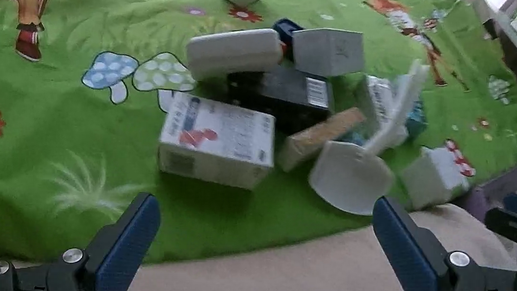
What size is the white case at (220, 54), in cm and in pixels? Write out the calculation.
Actual size ≈ 6.0 cm
Edges: (187, 59), (281, 46)
Apparent size = √((281 - 187)² + (59 - 46)²) = 95 px
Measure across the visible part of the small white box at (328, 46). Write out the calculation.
Actual size ≈ 4.0 cm
Edges: (328, 28), (328, 76)
Apparent size = 76 - 28 = 48 px
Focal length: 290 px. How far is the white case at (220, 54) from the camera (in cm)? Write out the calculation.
Distance = focal length × actual size / apparent size = 290 × 6.0 / 95 = 18.3 cm
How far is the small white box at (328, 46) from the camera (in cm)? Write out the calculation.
Distance = focal length × actual size / apparent size = 290 × 4.0 / 48 = 24.2 cm
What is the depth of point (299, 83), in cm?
22.5
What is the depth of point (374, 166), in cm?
21.4
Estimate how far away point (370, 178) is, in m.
0.214
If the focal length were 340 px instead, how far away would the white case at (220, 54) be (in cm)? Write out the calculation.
Distance = focal length × actual size / apparent size = 340 × 6.0 / 95 = 21.5 cm
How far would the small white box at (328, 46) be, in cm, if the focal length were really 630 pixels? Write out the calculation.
Distance = focal length × actual size / apparent size = 630 × 4.0 / 48 = 52.5 cm
